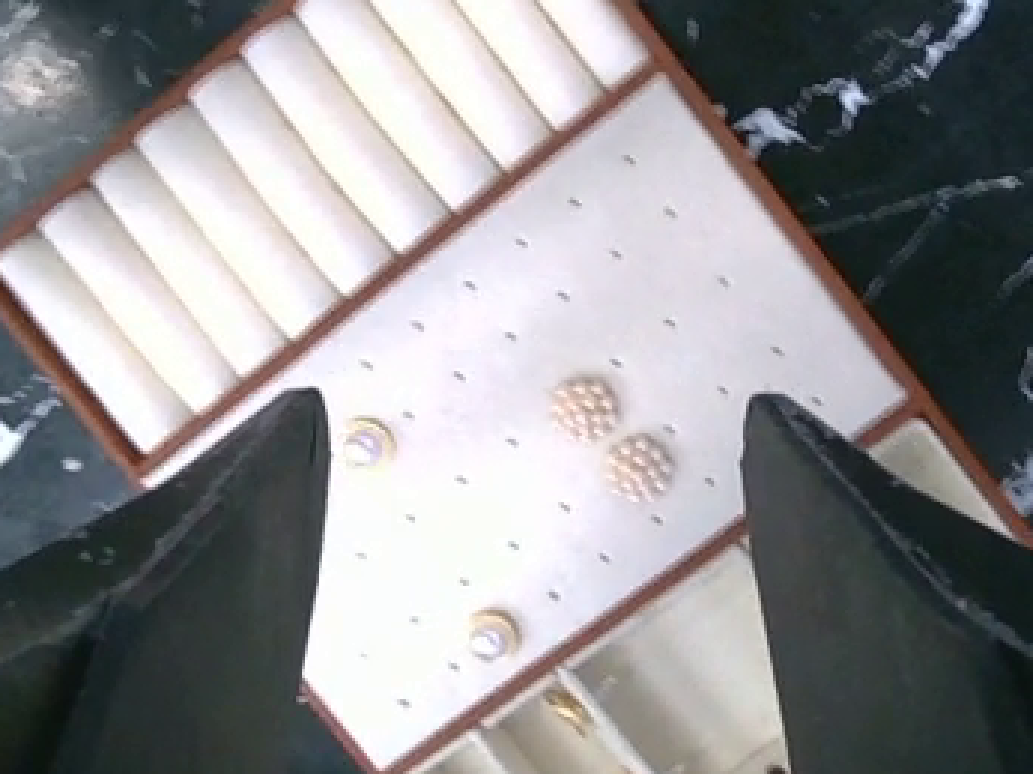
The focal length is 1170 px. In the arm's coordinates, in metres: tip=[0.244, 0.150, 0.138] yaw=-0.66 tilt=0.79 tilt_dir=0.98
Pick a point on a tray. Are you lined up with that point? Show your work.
Tray: pixel (565, 237)
Spot straight below the gripper: (571, 311)
Gap right in the picture ≈ -0.001 m
Gap up in the picture ≈ 0.016 m
Picture right, in the arm's axes = (cos(yaw), sin(yaw)) = (cos(-0.66), sin(-0.66)) = (0.790, -0.613)
Picture up, in the arm's axes = (-sin(yaw), cos(yaw)) = (0.613, 0.790)
Move = gap right · picture right + gap up · picture up = -0.001 · (0.790, -0.613) + 0.016 · (0.613, 0.790) = (0.009, 0.013) m
New position = tip + move = (0.244, 0.150) + (0.009, 0.013) = (0.253, 0.163) m
Distance to move = √(0.009² + 0.013²) = 0.016 m
Lined up (within 0.02 m)? 0.016 < 0.02, so yes
